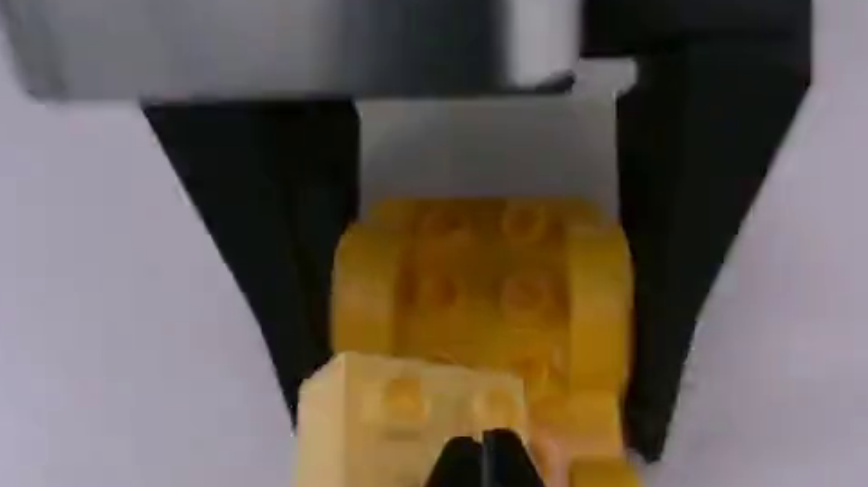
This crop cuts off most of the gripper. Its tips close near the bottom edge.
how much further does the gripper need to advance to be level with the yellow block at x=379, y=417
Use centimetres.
0.9 centimetres
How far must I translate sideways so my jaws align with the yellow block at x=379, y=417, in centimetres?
1.5 centimetres left
